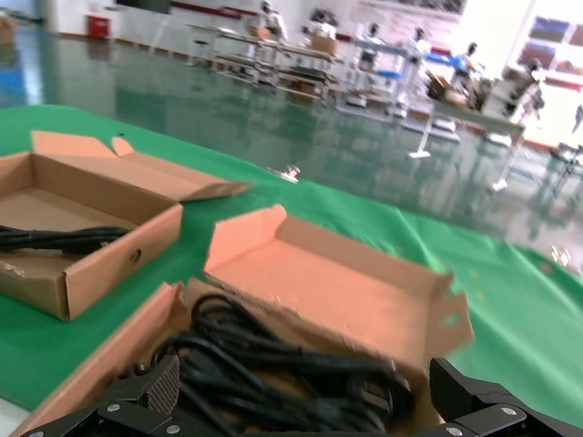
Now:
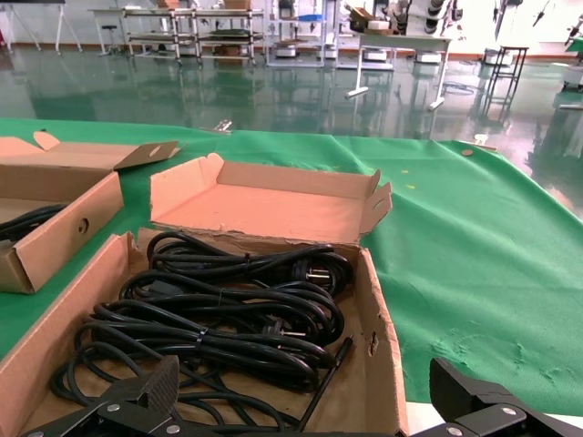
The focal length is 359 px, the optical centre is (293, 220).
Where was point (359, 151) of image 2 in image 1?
[426, 236]
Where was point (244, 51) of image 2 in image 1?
[317, 91]
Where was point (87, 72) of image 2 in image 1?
[170, 77]
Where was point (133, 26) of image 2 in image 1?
[222, 46]
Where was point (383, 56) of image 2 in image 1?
[452, 126]
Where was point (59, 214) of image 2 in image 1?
[116, 242]
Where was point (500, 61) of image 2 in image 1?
[572, 158]
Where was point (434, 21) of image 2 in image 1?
[514, 106]
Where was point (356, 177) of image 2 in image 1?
[424, 272]
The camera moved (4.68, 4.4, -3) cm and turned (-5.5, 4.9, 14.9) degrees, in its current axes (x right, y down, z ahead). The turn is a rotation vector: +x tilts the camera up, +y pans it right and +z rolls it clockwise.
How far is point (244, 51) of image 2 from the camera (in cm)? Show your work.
Same point in image 1: (317, 91)
Lens distortion: small
With the camera's turn undone = (317, 91) rotated by (5.5, -4.9, -14.9) degrees = (247, 53)
Disparity in x = 247 − 244 = 3 px, too small to triangulate
Depth ≈ 485.7 cm
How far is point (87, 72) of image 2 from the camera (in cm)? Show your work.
Same point in image 1: (170, 77)
Lens distortion: small
With the camera's turn undone = (170, 77) rotated by (5.5, -4.9, -14.9) degrees = (88, 74)
Disparity in y = 74 − 72 = 2 px, too small to triangulate
Depth ≈ 438.5 cm
